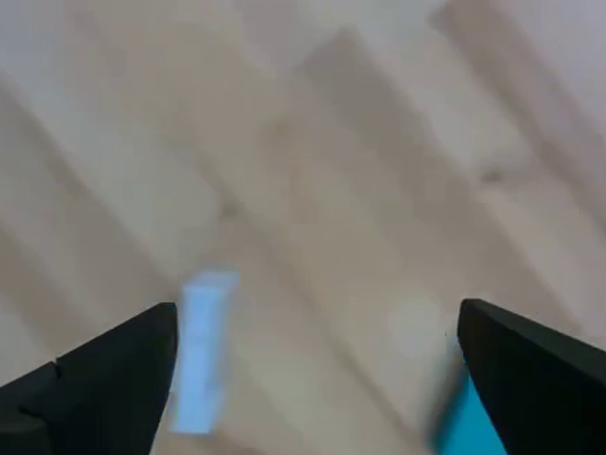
Query: Figure out if the end effector must move up or down in its own image frame to point at the white stick near <203, 354>. Return JSON.
Result: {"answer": "down"}
Query: Figure out if the end effector must move up or down in its own image frame to point at the teal block near <473, 437>. Return JSON.
Result: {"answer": "down"}
Query: Could you tell me how far to the left or right the teal block near <473, 437> is from the fingers (centimeters)? No need to be exact. Return JSON. Positive means right.
Result: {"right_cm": 7}
Query: Which way, and how far, should the hand shift sideways to be centered on the white stick near <203, 354> (centimeters)? No need to be exact. Return JSON. Count right as positive.
Result: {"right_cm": -5}
Query: What is the depth gap between the gripper fingertips and the teal block near <473, 437>, along the approach direction only (centimeters)? No need to be exact. Return JSON.
Result: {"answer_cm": 7}
